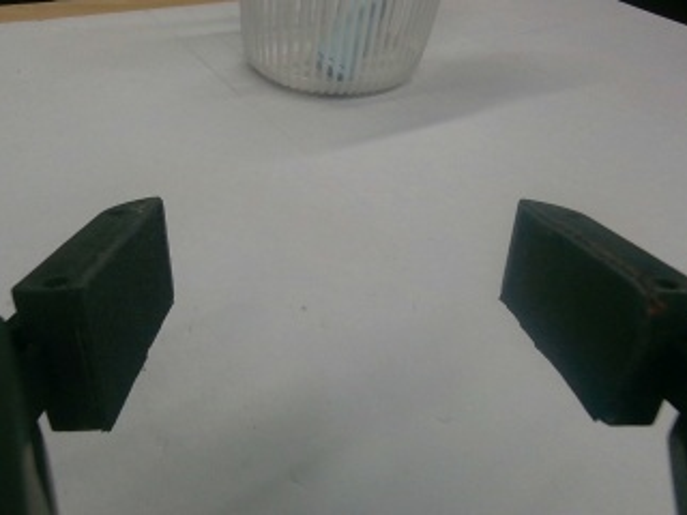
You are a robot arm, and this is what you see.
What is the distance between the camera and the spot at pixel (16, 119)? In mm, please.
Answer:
238
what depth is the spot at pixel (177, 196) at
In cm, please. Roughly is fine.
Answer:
21
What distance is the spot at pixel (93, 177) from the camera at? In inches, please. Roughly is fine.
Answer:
8
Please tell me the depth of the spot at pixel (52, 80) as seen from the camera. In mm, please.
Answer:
272
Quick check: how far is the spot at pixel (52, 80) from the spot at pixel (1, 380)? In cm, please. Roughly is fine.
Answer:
28
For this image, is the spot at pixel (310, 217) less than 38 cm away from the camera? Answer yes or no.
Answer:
Yes.
